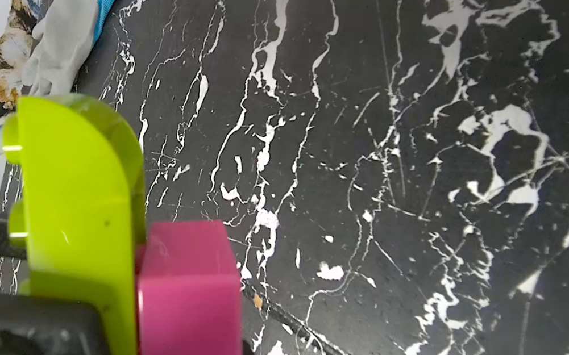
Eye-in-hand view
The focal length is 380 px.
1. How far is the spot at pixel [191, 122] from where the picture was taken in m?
Around 0.290 metres.
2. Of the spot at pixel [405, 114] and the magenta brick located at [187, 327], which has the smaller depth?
The magenta brick located at [187, 327] is closer.
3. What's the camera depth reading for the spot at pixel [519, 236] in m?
About 0.193 metres from the camera.
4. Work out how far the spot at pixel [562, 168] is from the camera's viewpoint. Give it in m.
Roughly 0.188 metres from the viewpoint.
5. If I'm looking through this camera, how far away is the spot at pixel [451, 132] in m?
Around 0.206 metres.
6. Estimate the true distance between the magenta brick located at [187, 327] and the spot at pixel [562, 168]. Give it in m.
About 0.172 metres.
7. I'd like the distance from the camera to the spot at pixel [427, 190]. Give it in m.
0.211 metres from the camera.
